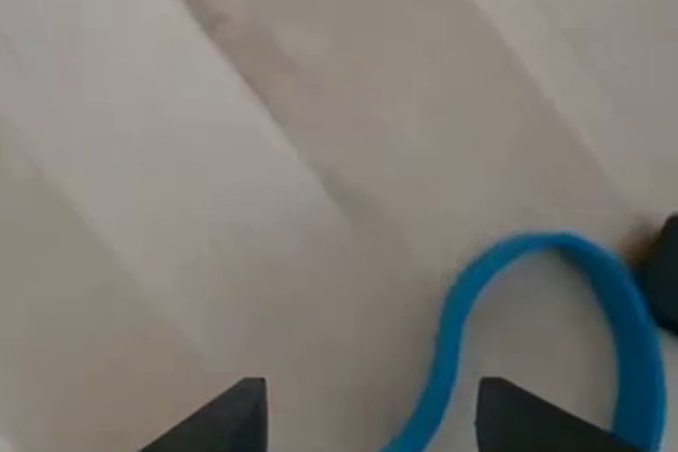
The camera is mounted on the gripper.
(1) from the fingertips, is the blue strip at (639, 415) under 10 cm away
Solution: yes
